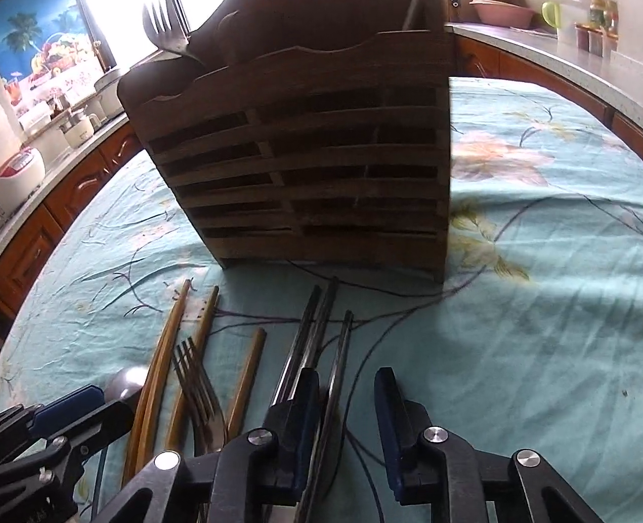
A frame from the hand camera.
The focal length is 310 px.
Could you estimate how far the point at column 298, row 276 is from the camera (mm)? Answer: 162
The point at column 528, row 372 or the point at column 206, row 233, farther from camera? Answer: point at column 206, row 233
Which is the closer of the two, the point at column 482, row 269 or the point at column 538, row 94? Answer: point at column 482, row 269
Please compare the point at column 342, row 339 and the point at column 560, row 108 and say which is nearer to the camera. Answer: point at column 342, row 339
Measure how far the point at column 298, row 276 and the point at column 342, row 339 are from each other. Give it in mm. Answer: 47
